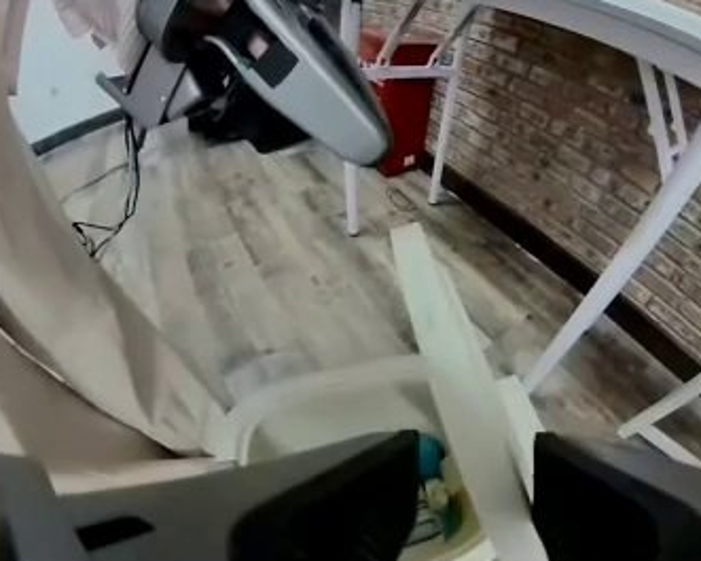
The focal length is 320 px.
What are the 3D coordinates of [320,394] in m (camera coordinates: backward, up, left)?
(-0.319, -0.111, 0.033)

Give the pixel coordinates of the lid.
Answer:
(447, 363)

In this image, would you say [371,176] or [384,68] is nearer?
[384,68]

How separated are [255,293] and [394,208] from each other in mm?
565

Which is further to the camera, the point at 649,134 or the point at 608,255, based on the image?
the point at 608,255

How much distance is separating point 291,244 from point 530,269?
782 mm

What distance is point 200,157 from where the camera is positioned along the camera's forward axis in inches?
59.73

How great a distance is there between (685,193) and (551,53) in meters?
0.709

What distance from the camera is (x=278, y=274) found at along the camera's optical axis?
0.982 m

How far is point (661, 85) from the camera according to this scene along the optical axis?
41.1cm

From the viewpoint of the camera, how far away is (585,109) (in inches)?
24.25

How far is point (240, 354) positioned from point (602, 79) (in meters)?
1.134

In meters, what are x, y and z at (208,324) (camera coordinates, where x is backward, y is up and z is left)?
(-0.886, -0.114, 0.379)

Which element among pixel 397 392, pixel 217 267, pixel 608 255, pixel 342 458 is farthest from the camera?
pixel 217 267

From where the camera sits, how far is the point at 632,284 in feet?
2.192

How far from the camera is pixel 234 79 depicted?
198 millimetres

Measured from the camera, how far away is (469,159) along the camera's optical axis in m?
1.090

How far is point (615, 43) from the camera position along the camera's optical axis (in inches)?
8.08
